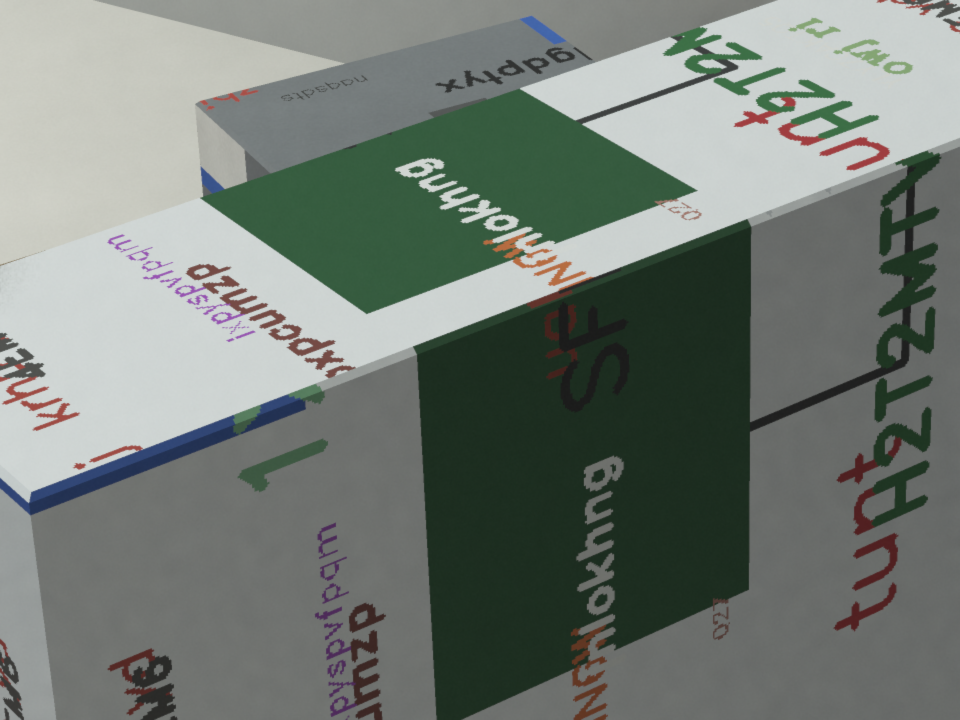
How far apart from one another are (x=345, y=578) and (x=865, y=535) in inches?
3.52

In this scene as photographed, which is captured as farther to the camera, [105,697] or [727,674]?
[727,674]

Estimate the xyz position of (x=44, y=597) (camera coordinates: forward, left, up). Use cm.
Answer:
(37.2, 5.0, -2.7)

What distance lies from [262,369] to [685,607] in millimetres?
80

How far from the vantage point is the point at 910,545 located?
461 mm

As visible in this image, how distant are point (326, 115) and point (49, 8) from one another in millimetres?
365

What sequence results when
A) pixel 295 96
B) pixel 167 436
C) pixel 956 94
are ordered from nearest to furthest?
1. pixel 167 436
2. pixel 956 94
3. pixel 295 96

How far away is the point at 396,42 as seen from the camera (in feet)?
2.98

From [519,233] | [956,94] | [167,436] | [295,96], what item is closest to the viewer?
[167,436]

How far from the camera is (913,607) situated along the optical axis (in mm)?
467

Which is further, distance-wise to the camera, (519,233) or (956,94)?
(956,94)

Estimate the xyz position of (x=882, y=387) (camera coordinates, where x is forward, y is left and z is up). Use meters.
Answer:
(0.444, -0.055, -0.004)

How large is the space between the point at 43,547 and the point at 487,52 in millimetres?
286

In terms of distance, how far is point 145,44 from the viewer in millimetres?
939

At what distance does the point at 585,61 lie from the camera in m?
0.63

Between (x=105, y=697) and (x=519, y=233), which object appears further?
(x=519, y=233)

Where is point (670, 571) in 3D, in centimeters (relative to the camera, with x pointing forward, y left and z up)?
(43.3, -2.5, -2.8)

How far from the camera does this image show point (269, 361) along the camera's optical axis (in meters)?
0.39

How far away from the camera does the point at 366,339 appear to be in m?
0.39

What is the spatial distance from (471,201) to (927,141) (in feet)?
0.20

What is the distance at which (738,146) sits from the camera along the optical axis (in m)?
0.43

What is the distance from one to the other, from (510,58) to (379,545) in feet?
0.82

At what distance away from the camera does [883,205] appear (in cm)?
42.9
